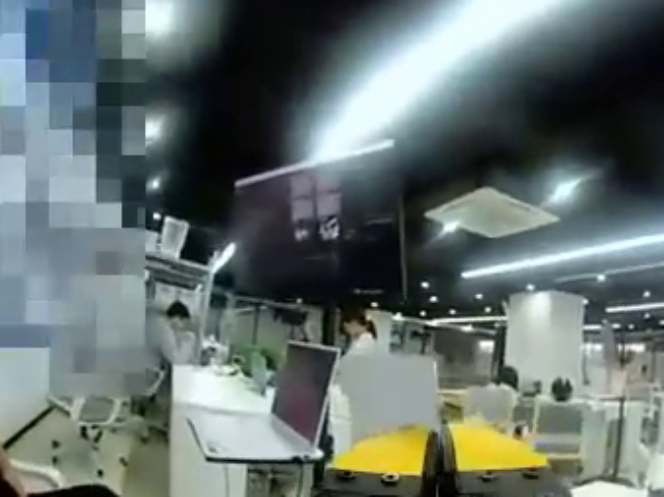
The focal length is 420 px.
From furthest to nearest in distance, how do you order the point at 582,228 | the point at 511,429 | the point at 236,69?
the point at 582,228, the point at 511,429, the point at 236,69

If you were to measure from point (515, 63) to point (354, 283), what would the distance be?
2.01m

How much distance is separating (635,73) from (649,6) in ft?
1.78

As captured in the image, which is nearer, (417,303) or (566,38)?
(566,38)

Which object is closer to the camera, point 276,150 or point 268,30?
point 268,30

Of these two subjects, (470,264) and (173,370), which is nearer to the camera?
(173,370)

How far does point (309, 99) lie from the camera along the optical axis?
2.92 m

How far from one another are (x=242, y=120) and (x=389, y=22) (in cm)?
161.9

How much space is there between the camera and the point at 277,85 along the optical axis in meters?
2.83

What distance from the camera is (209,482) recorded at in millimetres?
1771

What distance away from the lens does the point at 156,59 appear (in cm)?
274.0

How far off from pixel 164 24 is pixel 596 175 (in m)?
3.61

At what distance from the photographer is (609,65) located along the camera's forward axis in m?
1.90

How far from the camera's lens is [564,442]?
8.384ft

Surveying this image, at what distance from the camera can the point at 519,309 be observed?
17.022ft

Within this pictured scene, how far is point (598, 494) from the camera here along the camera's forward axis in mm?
852

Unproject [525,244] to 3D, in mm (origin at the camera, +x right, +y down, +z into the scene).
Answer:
(2283, -43, 4529)

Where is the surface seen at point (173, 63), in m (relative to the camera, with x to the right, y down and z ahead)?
(-1.274, -1.347, 2.764)

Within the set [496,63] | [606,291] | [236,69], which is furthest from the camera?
[606,291]

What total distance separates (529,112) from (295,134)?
1.86 meters

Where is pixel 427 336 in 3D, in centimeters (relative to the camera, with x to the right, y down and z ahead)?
(118.4, 113.3, 508.2)

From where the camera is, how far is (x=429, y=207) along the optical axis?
374.4 cm

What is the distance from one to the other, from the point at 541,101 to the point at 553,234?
7.552 ft
